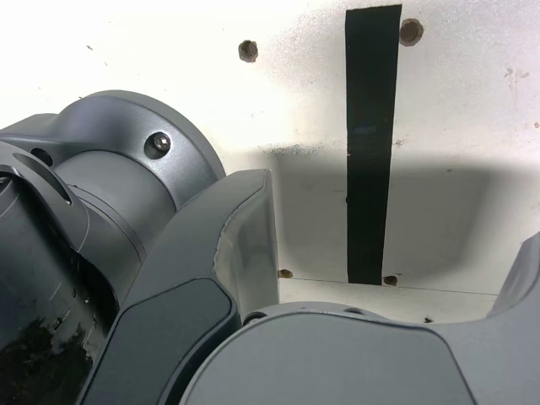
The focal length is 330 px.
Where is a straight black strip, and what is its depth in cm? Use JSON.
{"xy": [372, 29], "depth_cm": 12.5}
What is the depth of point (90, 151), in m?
0.157
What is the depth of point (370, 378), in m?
0.050
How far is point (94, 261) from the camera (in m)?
0.119
